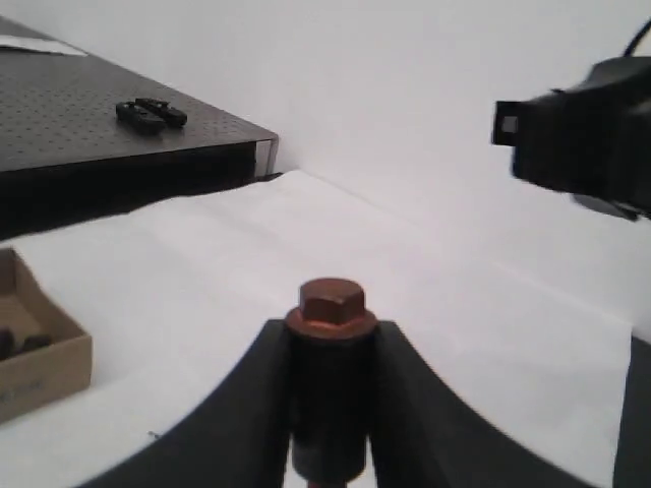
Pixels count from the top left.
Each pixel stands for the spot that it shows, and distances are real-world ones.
- measured distance the spot at <352, 123> to the spot at <631, 425>: 0.527 m
- the spot at <123, 46> depth (from camera): 1.078 m
- Distance (the spot at <177, 365>, the spot at <482, 209>): 0.454 m
- the spot at <352, 123> vs the spot at <635, 304> farther: The spot at <352, 123>
- the spot at <631, 425> depth: 0.506 m
